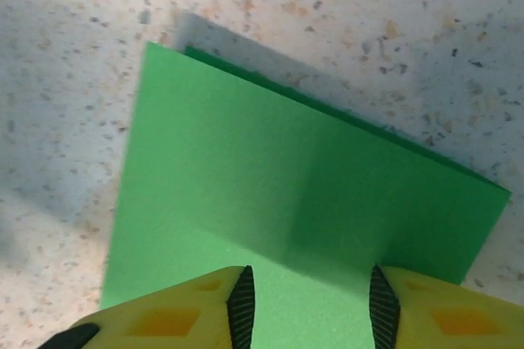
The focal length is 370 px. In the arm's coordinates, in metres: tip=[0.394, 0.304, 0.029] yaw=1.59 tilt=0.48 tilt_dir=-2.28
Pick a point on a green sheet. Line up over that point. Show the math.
Green sheet: at (244, 173)
Spot straight below the gripper: (324, 268)
Offset right in the picture ≈ -0.023 m
Offset up in the picture ≈ 0.025 m
Picture right, in the arm's axes = (cos(yaw), sin(yaw)) = (cos(1.59), sin(1.59)) = (-0.019, 1.000)
Picture up, in the arm's axes = (-sin(yaw), cos(yaw)) = (-1.000, -0.019)
Move = offset right * picture right + offset up * picture up = -0.023 * (-0.019, 1.000) + 0.025 * (-1.000, -0.019) = (-0.025, -0.023) m
Goal = tip + move = (0.394, 0.304) + (-0.025, -0.023) = (0.369, 0.281) m
Length of the move = sqrt((-0.025)^2 + (-0.023)^2) = 0.034 m
Lined up already (within 0.02 m)? 0.034 >= 0.02, so no
